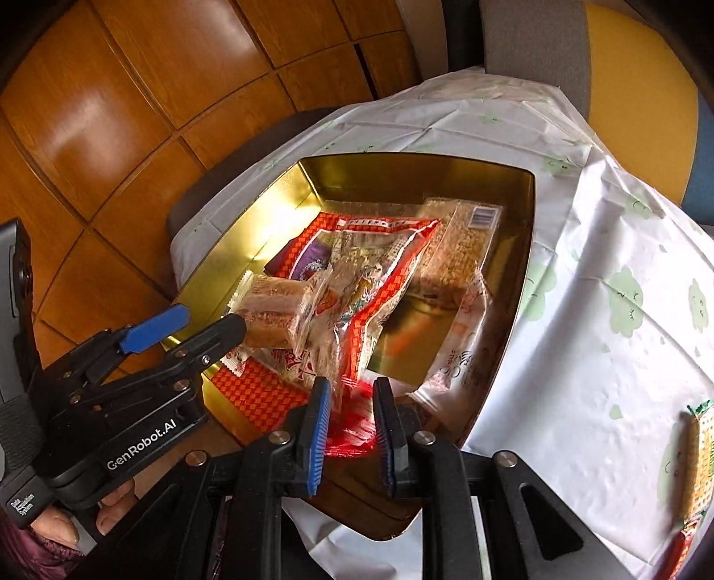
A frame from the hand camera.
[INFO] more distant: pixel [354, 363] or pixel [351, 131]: pixel [351, 131]
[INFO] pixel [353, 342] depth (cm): 16.5
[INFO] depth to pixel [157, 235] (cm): 69.8
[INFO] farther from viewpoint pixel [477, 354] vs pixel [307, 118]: pixel [307, 118]
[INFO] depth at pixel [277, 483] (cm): 6.3
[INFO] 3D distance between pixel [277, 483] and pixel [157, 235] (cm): 92.1
